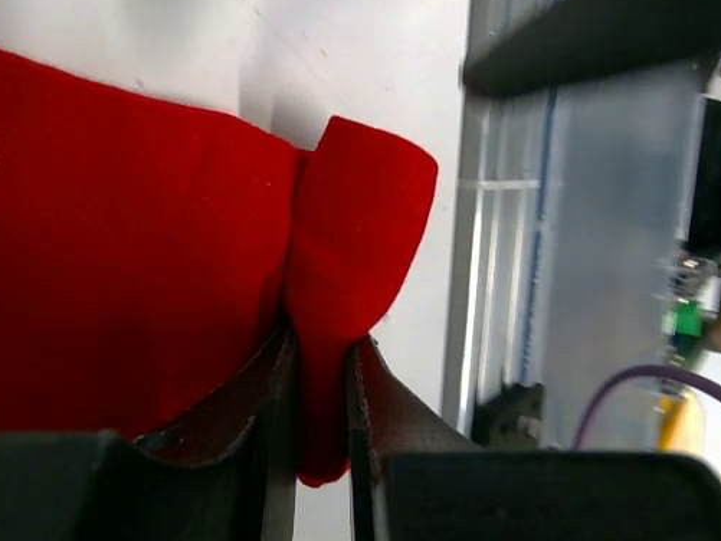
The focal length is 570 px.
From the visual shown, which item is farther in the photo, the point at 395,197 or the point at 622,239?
the point at 622,239

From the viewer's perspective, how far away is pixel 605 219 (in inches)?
15.58

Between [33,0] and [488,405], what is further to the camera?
[488,405]

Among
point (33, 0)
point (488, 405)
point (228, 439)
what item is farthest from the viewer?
point (488, 405)

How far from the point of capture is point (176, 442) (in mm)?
72

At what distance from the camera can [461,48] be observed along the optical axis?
21.3 cm

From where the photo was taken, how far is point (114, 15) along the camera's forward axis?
107 mm

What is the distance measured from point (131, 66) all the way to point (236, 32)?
3.0cm

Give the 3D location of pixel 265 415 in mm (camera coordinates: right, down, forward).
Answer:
(-15, 22, 86)

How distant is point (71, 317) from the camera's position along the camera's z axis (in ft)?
0.339

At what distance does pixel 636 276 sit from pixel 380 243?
44.7cm

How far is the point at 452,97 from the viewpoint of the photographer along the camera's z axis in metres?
0.213

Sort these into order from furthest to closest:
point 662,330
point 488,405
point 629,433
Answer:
1. point 662,330
2. point 629,433
3. point 488,405

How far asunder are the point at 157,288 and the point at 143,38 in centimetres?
5.1

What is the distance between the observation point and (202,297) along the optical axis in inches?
4.78

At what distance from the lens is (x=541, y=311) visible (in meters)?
0.310

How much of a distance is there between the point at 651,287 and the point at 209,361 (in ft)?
1.798

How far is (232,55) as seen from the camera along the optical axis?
0.427ft

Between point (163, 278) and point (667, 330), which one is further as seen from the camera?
point (667, 330)

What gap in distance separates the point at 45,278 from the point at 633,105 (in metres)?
0.432

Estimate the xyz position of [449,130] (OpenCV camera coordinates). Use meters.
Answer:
(0.034, -0.053, 0.214)

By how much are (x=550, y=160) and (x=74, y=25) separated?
248mm

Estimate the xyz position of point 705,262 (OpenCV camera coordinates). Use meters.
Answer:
(0.422, -0.010, 0.691)
